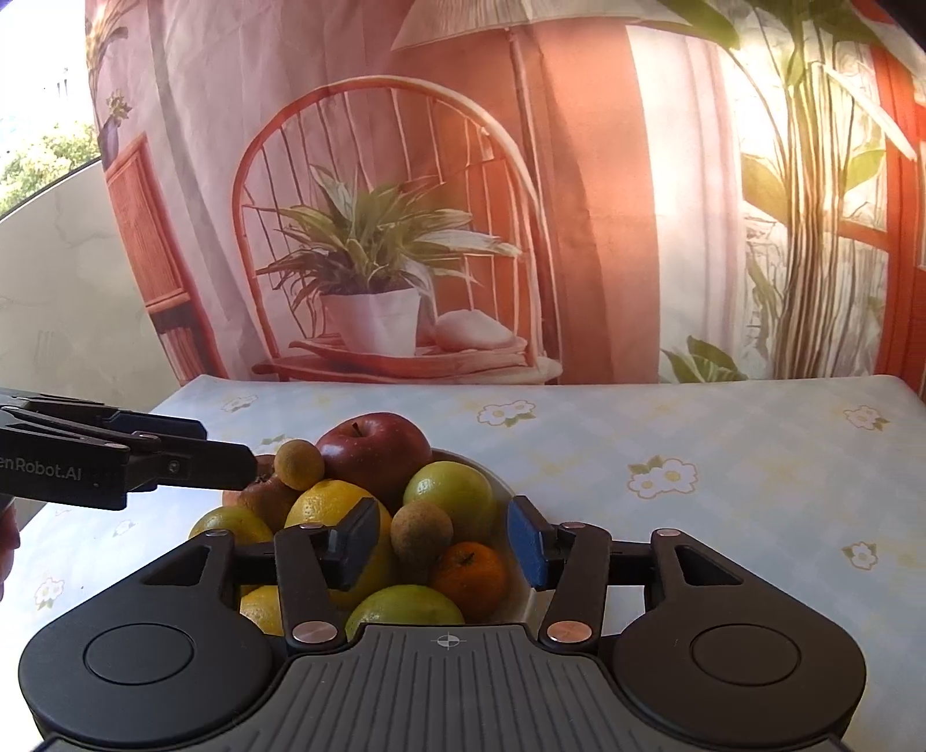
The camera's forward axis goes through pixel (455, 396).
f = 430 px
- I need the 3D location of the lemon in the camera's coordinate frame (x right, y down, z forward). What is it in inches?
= (-2.0, 1.7, 7.2)
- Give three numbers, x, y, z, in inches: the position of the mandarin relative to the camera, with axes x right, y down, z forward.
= (0.4, 2.9, 6.9)
